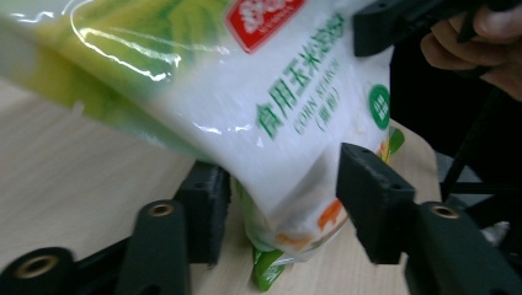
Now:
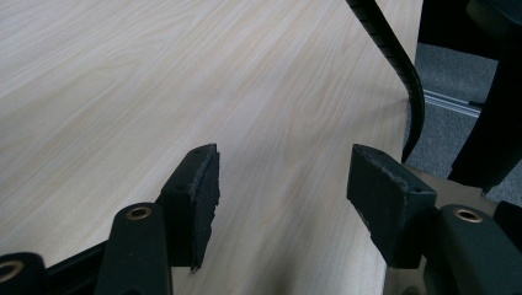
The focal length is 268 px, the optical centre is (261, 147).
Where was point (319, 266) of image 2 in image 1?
out of view
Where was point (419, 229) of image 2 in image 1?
on the gripper
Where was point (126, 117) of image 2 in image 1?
out of view
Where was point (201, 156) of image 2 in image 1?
on the gripper
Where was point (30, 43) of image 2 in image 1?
out of view
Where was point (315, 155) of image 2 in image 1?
out of view
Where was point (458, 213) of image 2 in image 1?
on the gripper
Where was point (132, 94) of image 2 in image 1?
out of view
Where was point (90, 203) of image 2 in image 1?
out of view
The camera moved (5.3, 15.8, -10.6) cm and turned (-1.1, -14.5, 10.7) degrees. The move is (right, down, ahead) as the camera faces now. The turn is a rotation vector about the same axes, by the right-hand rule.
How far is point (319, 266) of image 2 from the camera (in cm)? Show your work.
Match in image 1: out of view, so can't triangulate
Depth by eye ≈ 13.9 cm
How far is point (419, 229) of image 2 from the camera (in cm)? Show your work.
Match in image 1: it moves with the camera, so can't triangulate
Depth by eye ≈ 7.2 cm
